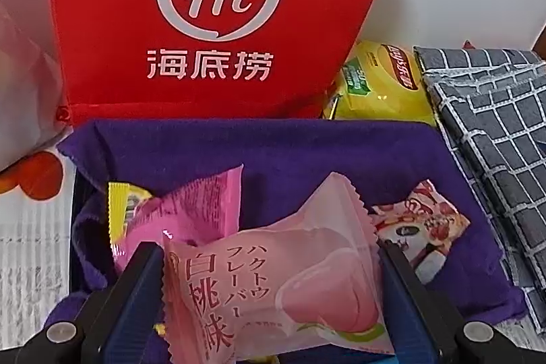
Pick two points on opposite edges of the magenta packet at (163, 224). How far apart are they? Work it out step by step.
Real size ≈ 8.3 cm
Edges: (120, 238), (240, 200)
Size in pixels = sqrt((240 - 120)^2 + (238 - 200)^2) = 126 px
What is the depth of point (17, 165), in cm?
30.7
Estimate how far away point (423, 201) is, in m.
0.347
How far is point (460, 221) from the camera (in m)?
0.272
